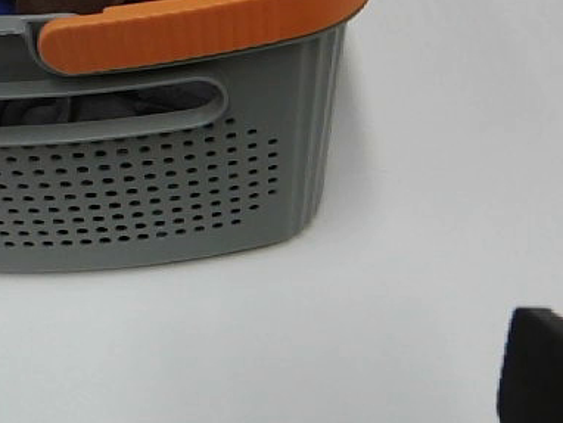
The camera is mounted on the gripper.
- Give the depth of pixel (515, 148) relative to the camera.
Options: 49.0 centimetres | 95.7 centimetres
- 49.0 centimetres
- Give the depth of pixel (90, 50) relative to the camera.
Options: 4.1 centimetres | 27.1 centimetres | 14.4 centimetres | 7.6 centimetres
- 27.1 centimetres
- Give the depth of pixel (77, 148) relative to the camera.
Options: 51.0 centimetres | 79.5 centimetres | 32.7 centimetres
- 32.7 centimetres
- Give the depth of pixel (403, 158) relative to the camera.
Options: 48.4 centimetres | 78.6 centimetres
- 48.4 centimetres
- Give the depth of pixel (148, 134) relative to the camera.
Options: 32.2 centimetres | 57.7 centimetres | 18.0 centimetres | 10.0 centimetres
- 32.2 centimetres
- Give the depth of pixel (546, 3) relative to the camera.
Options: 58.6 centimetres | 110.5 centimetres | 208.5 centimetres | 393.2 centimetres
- 58.6 centimetres
